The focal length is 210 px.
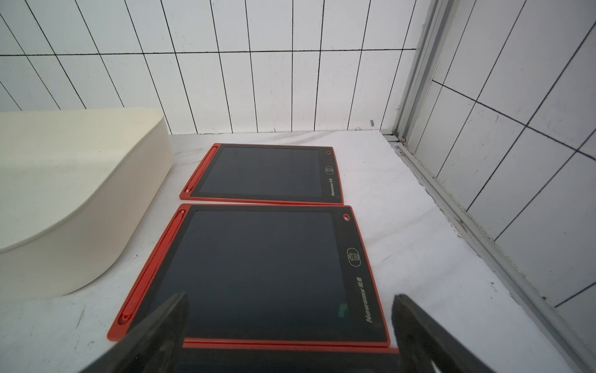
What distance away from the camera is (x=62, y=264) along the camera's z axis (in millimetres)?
170

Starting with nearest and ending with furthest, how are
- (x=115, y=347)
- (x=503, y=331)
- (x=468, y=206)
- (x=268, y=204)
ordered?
(x=115, y=347)
(x=503, y=331)
(x=268, y=204)
(x=468, y=206)

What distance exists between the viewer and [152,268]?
205 mm

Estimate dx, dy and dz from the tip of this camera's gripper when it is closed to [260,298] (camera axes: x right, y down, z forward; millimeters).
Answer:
(-26, 41, 88)

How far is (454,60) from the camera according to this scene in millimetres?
342

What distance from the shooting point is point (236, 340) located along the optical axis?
0.160 meters

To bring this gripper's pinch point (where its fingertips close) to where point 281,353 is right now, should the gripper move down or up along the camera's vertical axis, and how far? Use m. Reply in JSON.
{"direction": "down", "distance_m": 0.064}

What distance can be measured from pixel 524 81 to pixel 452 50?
0.138m

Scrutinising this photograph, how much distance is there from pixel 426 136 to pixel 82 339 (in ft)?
1.774

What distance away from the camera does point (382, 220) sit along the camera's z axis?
0.829 ft

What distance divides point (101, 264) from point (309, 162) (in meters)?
0.276

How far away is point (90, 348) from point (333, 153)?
35.0 cm

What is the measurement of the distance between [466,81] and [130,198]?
48.6cm

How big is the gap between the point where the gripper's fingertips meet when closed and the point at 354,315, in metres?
0.105

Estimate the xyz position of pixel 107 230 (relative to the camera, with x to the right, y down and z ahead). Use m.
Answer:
(-0.172, 0.038, 0.196)

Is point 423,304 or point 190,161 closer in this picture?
point 423,304

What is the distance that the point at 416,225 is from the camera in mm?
246

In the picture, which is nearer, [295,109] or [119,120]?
[119,120]

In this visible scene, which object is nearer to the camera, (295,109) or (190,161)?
(190,161)

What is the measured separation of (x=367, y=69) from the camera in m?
0.406

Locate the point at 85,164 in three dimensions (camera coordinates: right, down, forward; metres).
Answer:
(-0.337, -0.034, 0.343)

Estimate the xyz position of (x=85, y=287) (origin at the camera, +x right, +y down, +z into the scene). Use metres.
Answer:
(-0.191, 0.088, 0.195)

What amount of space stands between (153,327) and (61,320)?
183 mm

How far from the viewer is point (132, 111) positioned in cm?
32.6

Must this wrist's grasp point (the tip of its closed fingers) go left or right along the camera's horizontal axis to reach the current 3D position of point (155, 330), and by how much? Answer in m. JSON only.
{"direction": "left", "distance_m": 0.048}

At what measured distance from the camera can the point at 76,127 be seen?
0.327 metres

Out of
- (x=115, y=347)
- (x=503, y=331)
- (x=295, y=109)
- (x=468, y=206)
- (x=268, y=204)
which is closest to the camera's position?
(x=115, y=347)
